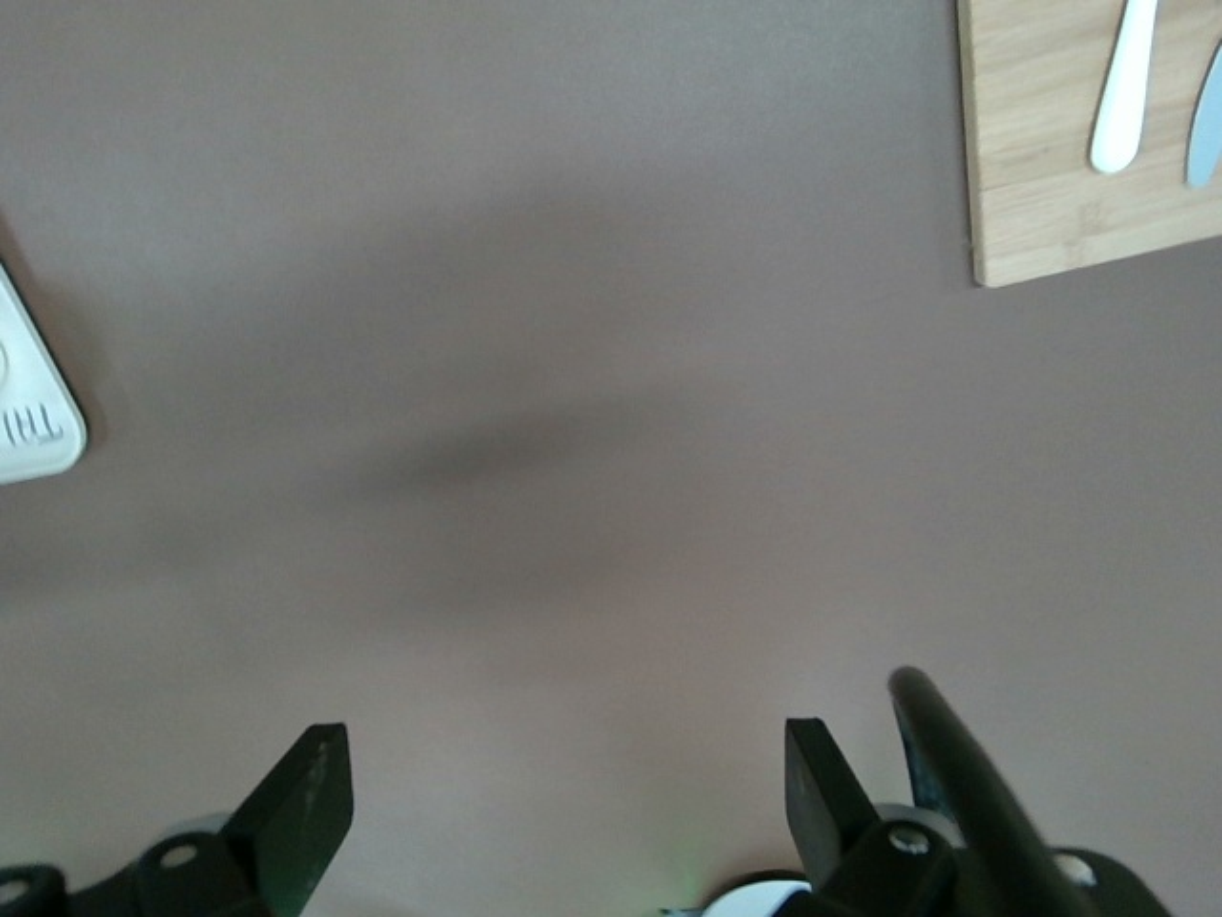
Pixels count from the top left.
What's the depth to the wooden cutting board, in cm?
37.2 cm
